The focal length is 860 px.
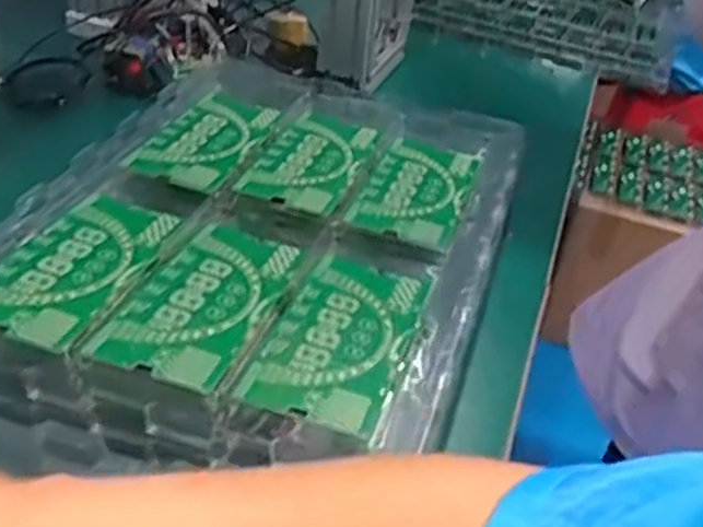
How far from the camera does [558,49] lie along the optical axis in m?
1.488

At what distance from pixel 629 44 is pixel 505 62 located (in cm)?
21.1

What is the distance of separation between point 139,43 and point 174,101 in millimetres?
299

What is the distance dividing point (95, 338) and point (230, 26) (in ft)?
2.461

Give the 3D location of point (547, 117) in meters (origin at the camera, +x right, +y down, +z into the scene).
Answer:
(0.347, -0.259, 1.521)

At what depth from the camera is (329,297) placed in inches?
30.78

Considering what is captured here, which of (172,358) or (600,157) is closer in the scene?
(172,358)

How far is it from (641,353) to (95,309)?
2.252 feet

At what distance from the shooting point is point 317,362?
711mm

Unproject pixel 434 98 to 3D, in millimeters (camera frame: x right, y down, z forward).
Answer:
(139, -276, 1444)

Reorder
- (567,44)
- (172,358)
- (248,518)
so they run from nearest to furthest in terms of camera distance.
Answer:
(248,518), (172,358), (567,44)

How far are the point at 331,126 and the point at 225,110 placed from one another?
129mm

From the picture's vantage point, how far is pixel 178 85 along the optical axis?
1.117m

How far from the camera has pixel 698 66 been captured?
1800 millimetres

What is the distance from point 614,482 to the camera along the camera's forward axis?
29.3cm

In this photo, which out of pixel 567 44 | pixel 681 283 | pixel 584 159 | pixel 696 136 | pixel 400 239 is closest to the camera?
pixel 400 239

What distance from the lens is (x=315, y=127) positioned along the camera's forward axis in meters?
1.040

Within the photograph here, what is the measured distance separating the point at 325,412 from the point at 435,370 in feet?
0.378

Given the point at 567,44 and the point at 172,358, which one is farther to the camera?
the point at 567,44

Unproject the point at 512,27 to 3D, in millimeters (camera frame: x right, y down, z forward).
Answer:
(281, -413, 1505)

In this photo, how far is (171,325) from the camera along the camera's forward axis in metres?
0.732

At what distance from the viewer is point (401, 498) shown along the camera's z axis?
310 mm

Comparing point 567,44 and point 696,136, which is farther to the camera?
point 696,136
